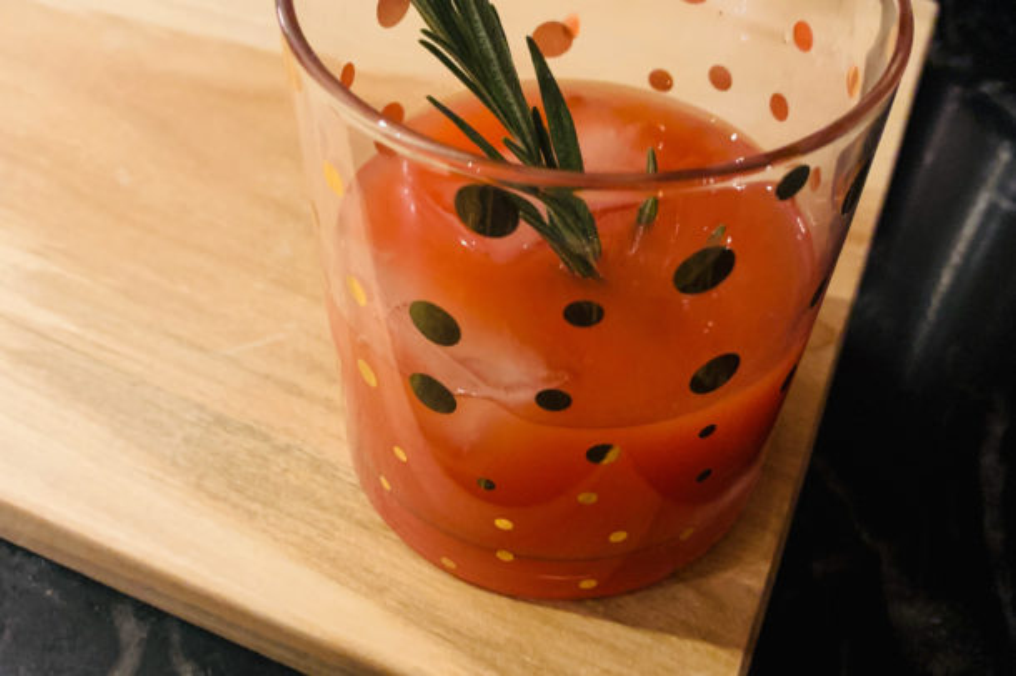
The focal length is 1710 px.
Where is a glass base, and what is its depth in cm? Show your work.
Location: (552, 570)
Opposite edges: (378, 513), (712, 546)
Size in pixels = √((712 − 378)² + (546 − 513)²) = 336 px
Actual size ≈ 5.6 cm
Depth = focal length × actual size ÷ size in pixels = 1710 × 5.6 ÷ 336 = 28.5 cm
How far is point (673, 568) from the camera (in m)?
0.293
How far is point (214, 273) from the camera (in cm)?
34.7
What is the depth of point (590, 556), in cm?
27.7
